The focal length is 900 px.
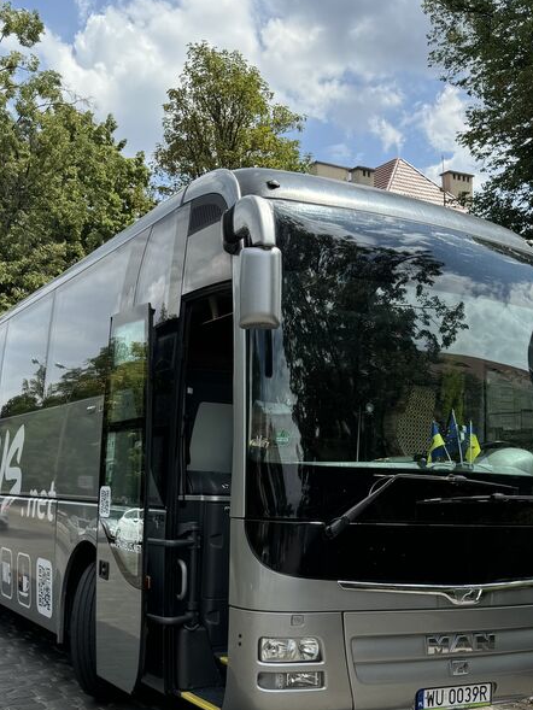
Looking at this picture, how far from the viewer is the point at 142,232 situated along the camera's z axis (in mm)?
6743

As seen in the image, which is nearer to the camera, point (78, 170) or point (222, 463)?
point (222, 463)

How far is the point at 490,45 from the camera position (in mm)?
21790

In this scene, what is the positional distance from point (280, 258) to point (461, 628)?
2.30 meters

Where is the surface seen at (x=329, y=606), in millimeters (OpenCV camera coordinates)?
(329, 1308, 4584)

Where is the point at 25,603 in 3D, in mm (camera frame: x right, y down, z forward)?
(-2308, 2378, 8493)

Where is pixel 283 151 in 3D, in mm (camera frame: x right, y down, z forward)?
(486, -5509, 25484)

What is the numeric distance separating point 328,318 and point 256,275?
2.77 feet

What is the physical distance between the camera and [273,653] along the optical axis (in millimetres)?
4485

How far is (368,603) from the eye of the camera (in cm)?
467

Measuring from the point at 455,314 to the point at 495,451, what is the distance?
0.85 meters

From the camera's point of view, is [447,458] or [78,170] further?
[78,170]

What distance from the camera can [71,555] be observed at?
716 cm

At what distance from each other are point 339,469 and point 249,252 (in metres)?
1.24

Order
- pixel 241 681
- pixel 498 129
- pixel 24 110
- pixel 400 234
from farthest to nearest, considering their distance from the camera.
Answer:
pixel 24 110
pixel 498 129
pixel 400 234
pixel 241 681

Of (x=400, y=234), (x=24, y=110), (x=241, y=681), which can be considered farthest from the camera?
(x=24, y=110)

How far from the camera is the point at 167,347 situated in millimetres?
5790

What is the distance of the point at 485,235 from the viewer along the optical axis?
5979 mm

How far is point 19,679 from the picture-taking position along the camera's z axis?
25.3ft

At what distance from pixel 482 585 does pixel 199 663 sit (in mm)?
1743

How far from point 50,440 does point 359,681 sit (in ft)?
14.3

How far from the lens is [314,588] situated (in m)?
4.57

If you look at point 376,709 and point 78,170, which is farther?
point 78,170
